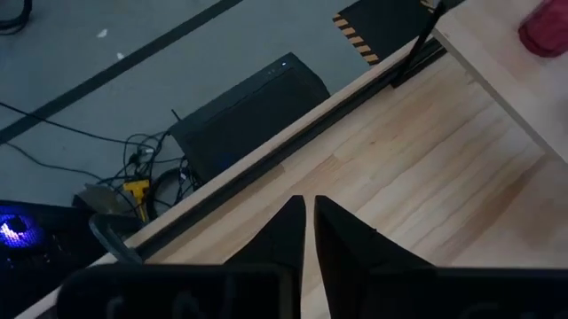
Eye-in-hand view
[INFO] foreground pick, the surface at (324, 39) vs the surface at (326, 178): the surface at (326, 178)
[INFO] depth margin the surface at (205, 59) over the surface at (541, 89): 113.2 centimetres
[INFO] the surface at (553, 73) camera distance: 34.2 centimetres
[INFO] the surface at (346, 185) observed depth: 45.4 centimetres
